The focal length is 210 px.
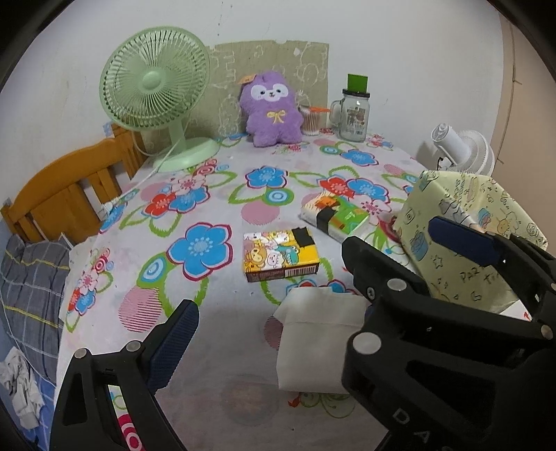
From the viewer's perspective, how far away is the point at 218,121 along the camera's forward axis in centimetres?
52.1

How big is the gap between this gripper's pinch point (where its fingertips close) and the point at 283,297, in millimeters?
74

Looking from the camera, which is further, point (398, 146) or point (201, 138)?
point (398, 146)

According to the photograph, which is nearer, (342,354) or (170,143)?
(342,354)

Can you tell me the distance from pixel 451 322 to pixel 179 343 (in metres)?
0.107

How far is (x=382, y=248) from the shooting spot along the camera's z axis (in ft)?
0.789

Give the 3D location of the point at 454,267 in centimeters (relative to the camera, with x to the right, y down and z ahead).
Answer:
(16.2, 2.4, 15.0)

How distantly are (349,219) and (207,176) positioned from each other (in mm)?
278

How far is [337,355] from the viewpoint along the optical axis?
14.1 cm

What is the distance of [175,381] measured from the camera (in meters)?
0.142

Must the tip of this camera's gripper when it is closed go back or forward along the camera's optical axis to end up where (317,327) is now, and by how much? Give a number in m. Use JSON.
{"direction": "forward", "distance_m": 0.024}

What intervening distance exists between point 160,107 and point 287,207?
0.296 metres

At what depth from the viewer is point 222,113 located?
50.5cm

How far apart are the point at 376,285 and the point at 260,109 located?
484mm

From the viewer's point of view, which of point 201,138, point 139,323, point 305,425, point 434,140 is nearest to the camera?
point 305,425

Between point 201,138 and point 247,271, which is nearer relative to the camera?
point 247,271

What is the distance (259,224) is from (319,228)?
0.252 ft

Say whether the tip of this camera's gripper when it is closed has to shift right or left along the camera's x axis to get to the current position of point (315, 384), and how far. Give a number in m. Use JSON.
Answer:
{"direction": "right", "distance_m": 0.026}

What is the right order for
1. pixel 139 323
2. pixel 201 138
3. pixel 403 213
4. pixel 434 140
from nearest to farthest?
pixel 139 323 < pixel 403 213 < pixel 201 138 < pixel 434 140

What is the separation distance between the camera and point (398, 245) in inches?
9.55

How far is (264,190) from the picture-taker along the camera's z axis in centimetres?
33.2

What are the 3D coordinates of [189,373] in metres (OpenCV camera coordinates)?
(-0.078, 0.114, 0.148)

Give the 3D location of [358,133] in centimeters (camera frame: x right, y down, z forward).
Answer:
(20.0, -28.1, 47.1)

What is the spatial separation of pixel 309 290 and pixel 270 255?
0.053 meters

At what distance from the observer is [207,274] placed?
0.728 feet

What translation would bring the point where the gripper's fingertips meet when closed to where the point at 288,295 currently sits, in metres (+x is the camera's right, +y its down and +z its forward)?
(0.007, 0.010, 0.048)

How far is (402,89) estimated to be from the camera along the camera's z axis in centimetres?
50.9
